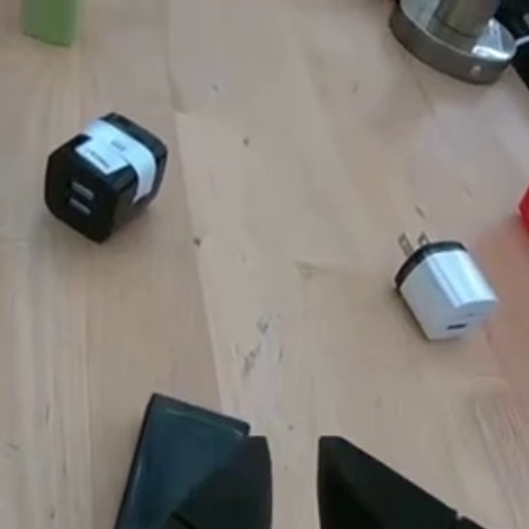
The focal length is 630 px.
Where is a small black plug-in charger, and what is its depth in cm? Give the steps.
Pixel: (107, 166)
Edge pixels: (60, 218), (146, 132)
Apparent span = √((146 - 60)² + (218 - 132)²) = 122 px
True span ≈ 4.9 cm
Depth = focal length × true span / apparent span = 630 × 4.9 / 122 = 25.3 cm
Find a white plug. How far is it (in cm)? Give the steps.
Pixel: (442, 282)
Edge pixels: (418, 244), (469, 331)
Apparent span = √((469 - 418)² + (331 - 244)²) = 101 px
True span ≈ 4.5 cm
Depth = focal length × true span / apparent span = 630 × 4.5 / 101 = 28.1 cm
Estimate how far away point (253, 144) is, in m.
0.330
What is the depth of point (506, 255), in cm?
34.5
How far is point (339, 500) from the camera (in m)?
0.087
